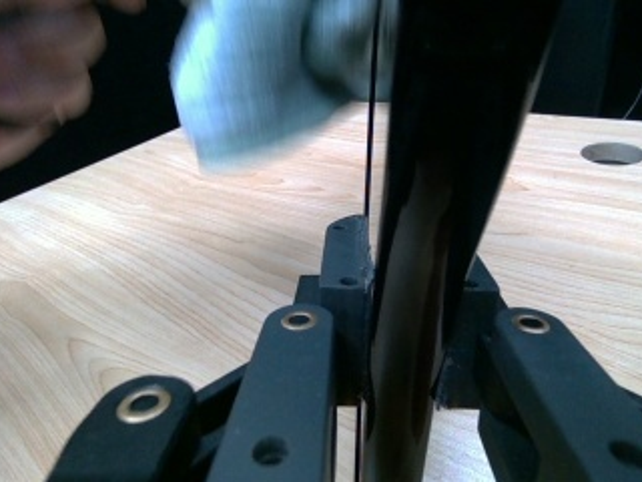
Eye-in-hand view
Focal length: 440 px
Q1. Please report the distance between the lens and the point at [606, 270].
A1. It's roughly 24.0 centimetres from the lens.

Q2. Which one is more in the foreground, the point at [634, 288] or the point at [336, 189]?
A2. Closer: the point at [634, 288]

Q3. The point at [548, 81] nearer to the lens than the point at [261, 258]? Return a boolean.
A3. False

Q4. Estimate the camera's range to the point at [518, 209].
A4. 31.0 centimetres.

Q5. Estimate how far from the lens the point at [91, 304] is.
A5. The point at [91, 304] sits about 31.2 centimetres away.

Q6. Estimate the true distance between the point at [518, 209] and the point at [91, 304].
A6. I get 31.0 centimetres.

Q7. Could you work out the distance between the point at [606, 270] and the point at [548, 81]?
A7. My estimate is 150.0 centimetres.

